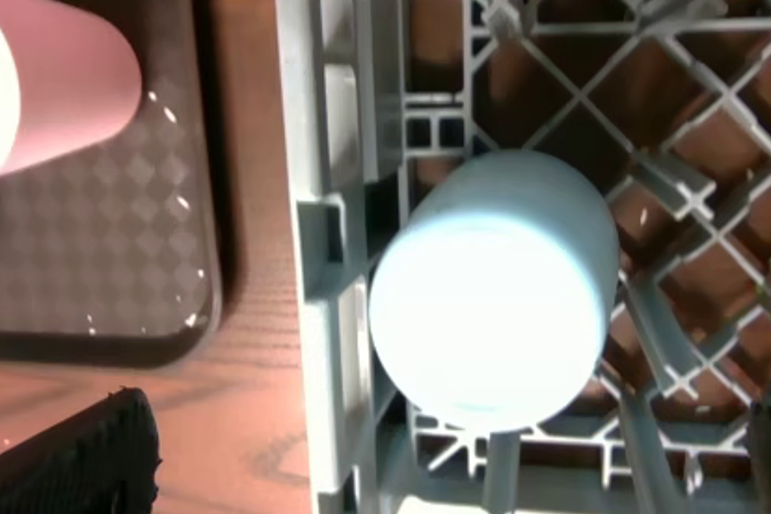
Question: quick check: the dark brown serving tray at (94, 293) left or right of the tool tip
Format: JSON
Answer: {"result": "left"}

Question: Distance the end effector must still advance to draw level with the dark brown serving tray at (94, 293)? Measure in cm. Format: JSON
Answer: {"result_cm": 18.8}

